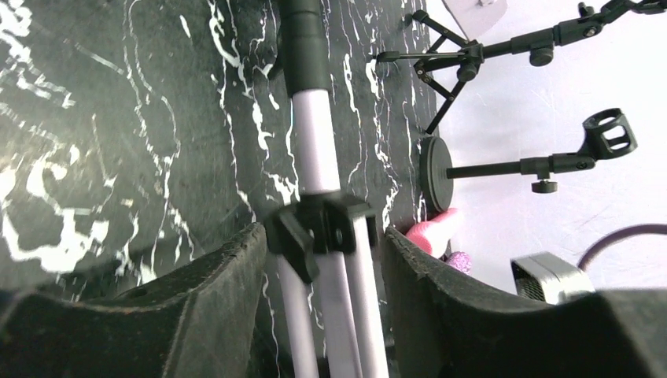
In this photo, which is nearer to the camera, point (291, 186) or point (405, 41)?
point (291, 186)

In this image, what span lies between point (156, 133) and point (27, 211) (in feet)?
0.190

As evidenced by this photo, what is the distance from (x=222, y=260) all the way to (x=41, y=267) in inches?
2.78

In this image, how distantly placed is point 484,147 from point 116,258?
564 millimetres

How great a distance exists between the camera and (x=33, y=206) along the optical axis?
4.58 inches

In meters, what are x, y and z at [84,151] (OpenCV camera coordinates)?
(-0.094, -0.016, 0.131)

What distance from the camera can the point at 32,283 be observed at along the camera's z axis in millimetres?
115

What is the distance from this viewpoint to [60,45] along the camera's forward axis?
126 mm

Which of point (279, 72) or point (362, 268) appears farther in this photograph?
point (279, 72)

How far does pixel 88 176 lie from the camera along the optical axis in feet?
0.430

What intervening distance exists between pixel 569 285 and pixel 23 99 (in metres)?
0.245

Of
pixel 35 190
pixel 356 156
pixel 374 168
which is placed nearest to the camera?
pixel 35 190

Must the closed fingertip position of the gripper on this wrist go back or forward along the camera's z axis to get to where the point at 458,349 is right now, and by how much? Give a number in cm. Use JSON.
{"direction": "back", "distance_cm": 8.8}

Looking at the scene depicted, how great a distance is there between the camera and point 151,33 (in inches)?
6.13

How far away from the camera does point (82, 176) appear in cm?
12.9

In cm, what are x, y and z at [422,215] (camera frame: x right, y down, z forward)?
(12.8, 3.1, 45.7)

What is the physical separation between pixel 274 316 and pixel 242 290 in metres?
0.113

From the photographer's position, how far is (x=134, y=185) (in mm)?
146

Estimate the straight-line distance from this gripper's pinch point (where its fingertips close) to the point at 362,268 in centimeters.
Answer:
3.0

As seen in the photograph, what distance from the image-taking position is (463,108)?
0.577 meters

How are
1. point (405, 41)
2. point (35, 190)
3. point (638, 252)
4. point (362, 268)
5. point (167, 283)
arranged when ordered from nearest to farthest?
point (167, 283) < point (35, 190) < point (362, 268) < point (405, 41) < point (638, 252)

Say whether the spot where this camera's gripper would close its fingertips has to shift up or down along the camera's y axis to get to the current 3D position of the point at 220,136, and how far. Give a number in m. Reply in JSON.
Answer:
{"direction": "up", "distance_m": 0.048}

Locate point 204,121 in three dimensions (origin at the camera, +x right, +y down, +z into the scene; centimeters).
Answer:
(-6.4, -3.7, 17.8)

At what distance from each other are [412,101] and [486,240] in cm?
29.5

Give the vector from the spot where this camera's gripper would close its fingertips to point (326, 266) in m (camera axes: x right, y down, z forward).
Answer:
(0.002, 0.019, 0.021)

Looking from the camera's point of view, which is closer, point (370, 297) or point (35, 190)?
point (35, 190)

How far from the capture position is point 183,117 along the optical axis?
16.7 cm
